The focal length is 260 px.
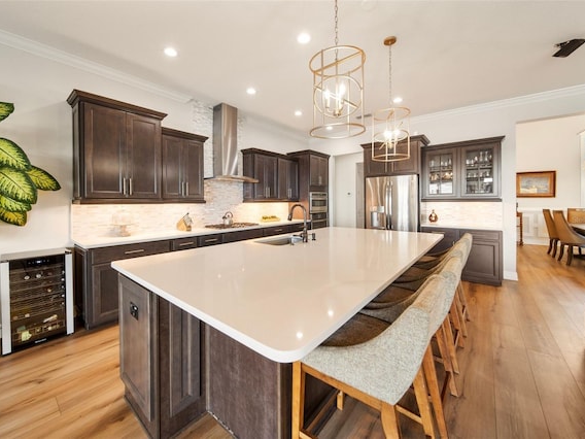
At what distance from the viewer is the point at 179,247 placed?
10.9 ft

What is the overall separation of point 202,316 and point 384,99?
14.7ft

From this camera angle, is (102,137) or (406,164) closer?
(102,137)

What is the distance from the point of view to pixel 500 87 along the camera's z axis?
13.1 feet

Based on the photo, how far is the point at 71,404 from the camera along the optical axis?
5.35 feet

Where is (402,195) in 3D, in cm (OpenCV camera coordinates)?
(194, -43, 479)

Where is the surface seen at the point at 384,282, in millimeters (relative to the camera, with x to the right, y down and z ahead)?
(447, 311, 1311)

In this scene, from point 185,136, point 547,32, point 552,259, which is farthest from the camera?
point 552,259

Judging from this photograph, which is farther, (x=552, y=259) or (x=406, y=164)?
(x=552, y=259)

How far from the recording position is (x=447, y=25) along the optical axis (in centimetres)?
255

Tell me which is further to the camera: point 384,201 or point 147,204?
point 384,201

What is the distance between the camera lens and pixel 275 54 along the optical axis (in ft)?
9.65

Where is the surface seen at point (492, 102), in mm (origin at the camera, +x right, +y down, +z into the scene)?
(3332, -1954, 4576)

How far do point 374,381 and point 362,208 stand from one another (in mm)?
5883

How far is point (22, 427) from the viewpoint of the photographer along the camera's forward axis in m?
1.45

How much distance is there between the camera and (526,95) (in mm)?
4336

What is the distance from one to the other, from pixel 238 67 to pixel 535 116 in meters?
4.65

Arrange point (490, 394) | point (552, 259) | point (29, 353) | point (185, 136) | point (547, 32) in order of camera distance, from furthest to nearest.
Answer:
point (552, 259), point (185, 136), point (547, 32), point (29, 353), point (490, 394)

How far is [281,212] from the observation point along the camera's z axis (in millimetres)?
6053

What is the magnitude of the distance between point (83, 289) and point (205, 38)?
2833mm

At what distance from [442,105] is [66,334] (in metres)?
6.11

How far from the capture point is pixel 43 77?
270 centimetres

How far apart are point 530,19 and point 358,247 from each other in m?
2.64
